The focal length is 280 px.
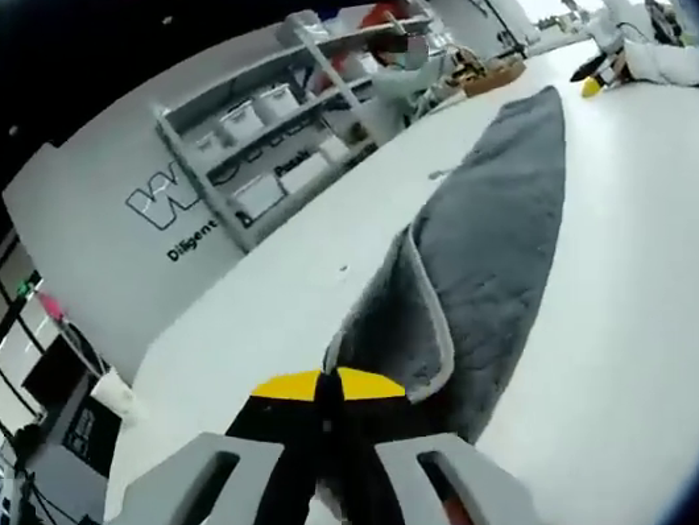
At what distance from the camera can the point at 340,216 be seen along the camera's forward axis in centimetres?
58.4

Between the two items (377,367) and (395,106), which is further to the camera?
(395,106)

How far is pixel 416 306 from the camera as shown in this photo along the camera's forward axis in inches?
7.91

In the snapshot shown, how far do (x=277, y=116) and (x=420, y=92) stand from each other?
116.3 centimetres

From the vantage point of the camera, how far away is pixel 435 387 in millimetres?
142

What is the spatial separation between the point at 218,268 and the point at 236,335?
2.22 m

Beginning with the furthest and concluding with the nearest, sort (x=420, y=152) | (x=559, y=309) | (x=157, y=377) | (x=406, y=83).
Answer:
(x=406, y=83), (x=420, y=152), (x=157, y=377), (x=559, y=309)

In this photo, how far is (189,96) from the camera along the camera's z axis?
1.56 meters

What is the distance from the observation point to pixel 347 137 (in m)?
2.88

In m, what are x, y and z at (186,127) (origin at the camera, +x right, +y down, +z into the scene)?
(-1.484, -1.236, 2.033)

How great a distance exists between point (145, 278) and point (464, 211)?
253.8 cm

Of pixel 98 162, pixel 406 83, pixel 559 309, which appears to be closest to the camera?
pixel 559 309

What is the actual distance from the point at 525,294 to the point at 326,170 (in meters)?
2.33

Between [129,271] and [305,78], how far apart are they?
2734mm

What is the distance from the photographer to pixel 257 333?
13.88 inches

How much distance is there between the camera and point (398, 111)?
1.41 metres

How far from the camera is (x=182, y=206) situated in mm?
2133

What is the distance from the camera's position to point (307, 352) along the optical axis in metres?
0.26

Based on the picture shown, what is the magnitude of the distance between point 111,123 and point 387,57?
2.47 m

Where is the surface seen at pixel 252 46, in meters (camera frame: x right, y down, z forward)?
(-1.054, -2.445, 2.334)

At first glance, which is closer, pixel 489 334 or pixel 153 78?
pixel 489 334

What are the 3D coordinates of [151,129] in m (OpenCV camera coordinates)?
(-1.825, -1.216, 1.891)
